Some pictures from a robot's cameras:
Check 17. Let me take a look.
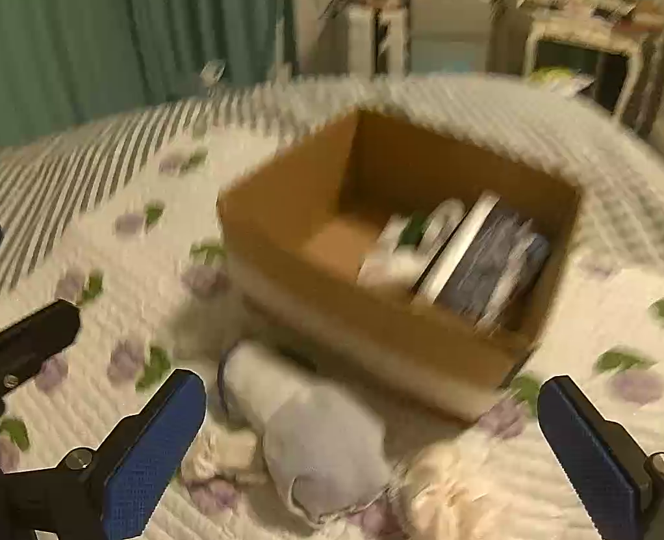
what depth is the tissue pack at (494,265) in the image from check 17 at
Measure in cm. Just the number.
24.5

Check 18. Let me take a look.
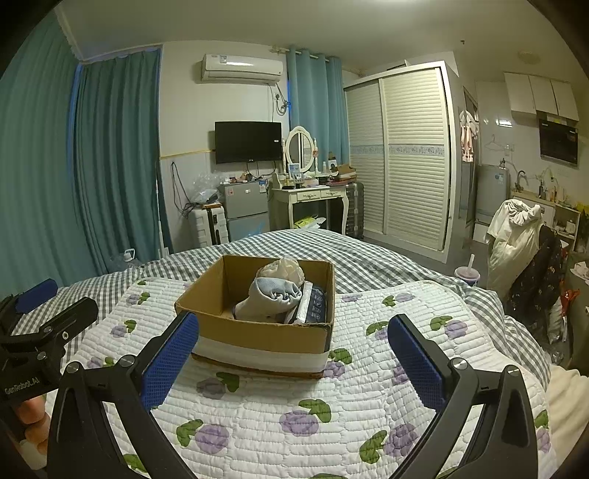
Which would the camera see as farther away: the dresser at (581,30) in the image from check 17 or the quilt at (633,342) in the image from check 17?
dresser

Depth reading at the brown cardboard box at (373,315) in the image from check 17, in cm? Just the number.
21.9

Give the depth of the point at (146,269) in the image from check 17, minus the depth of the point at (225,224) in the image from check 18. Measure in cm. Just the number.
-151.1

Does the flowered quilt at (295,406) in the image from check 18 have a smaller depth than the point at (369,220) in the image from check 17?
Yes

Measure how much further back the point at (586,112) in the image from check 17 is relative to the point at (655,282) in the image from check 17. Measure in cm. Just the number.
24.5

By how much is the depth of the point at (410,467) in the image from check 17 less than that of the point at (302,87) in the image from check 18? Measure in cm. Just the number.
202.5

